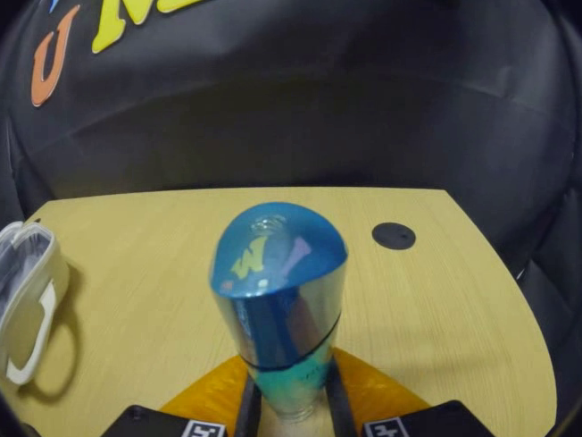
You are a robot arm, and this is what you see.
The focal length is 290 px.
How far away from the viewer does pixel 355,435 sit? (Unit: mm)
66mm
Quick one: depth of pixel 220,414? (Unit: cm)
7.8cm
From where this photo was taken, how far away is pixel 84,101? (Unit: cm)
47.1cm
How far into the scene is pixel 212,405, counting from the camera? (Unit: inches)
3.3in
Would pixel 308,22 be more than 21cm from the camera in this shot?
yep
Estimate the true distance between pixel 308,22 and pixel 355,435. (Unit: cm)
56.2cm
